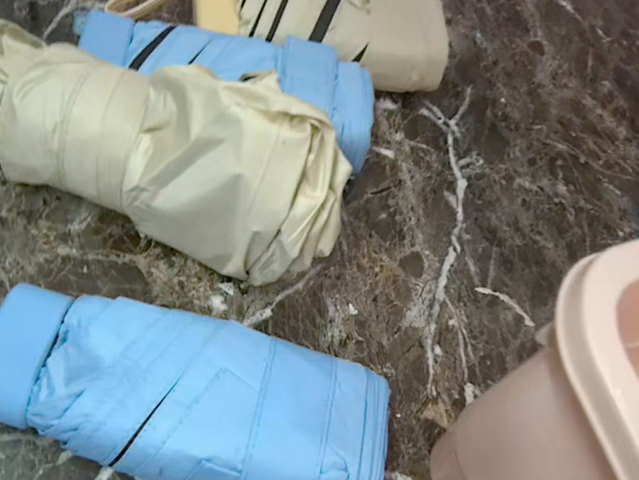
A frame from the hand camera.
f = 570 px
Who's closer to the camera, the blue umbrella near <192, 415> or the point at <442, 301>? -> The blue umbrella near <192, 415>
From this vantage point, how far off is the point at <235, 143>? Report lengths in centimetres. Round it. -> Roughly 23 centimetres
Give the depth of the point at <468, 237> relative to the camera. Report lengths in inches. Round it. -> Roughly 14 inches
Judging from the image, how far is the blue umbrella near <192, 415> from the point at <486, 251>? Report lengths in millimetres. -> Roughly 220 millimetres
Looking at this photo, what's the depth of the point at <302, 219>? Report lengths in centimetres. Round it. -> Roughly 25 centimetres
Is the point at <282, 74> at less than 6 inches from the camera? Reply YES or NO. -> NO
